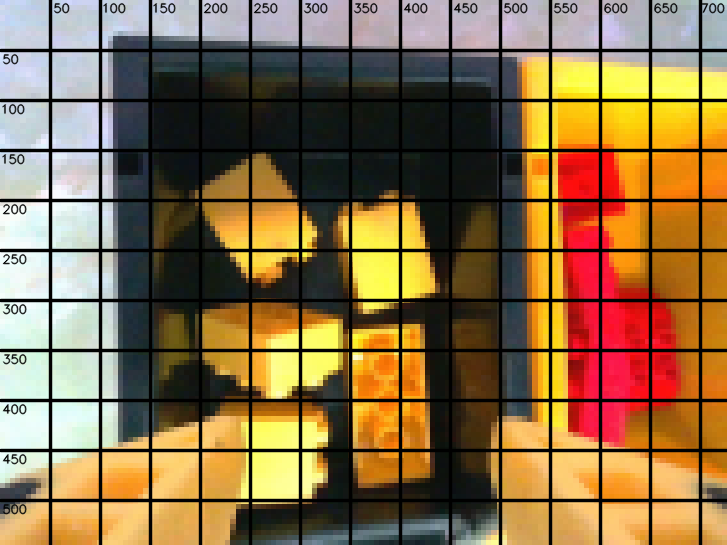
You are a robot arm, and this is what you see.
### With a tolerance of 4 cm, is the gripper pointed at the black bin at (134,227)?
no

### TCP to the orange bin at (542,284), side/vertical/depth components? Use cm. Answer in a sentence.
The fingertips need to go 5.3 cm to the right, 0.2 cm up and 5.1 cm forward.

